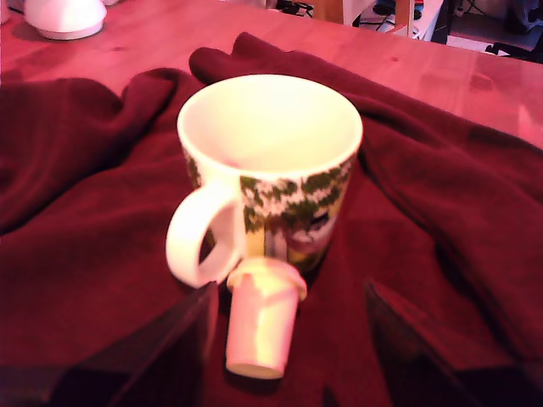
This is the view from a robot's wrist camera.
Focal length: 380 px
Q1. Guess how far the point at (359, 164) is from the lens. Answer in mm.
A1. The camera is 267 millimetres from the point at (359, 164).

Q2. Depth to the point at (327, 107), please. Answer in mm.
A2. The point at (327, 107) sits about 192 millimetres away.

Q3. Which is further into the scene, the point at (252, 250) or the point at (9, 20)?
A3. The point at (9, 20) is further away.

Q4. i need the depth for the point at (86, 288)
Answer in mm.
A4. Maybe 191 millimetres.

Q5. Depth of the point at (176, 339) from the viewer? Answer in mm.
A5. The camera is 92 millimetres from the point at (176, 339).

Q6. what depth is the point at (451, 354) at
Answer in mm.
A6. Around 79 millimetres.

Q7. For the log: distance between the point at (176, 339) and the point at (359, 164)? Answer in mm.
A7. approx 204 millimetres

Q8. What's the straight distance from the point at (252, 250) over to the point at (327, 107)? Answer in mm.
A8. About 81 millimetres, straight-line.

